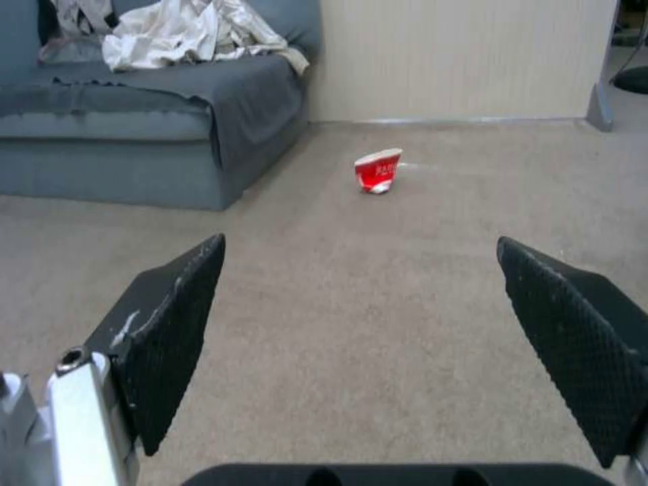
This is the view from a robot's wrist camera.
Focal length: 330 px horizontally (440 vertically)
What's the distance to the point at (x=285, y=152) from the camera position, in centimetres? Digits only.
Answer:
129.9
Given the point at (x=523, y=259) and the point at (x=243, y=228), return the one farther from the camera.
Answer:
point at (x=243, y=228)
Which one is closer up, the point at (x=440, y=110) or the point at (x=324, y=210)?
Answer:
point at (x=324, y=210)
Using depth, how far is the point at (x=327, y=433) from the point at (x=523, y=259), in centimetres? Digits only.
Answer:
38.5
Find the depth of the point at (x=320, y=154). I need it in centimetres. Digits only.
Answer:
125.5
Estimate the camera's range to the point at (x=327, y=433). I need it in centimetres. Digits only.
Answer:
43.6
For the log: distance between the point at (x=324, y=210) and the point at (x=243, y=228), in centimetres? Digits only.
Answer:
22.1
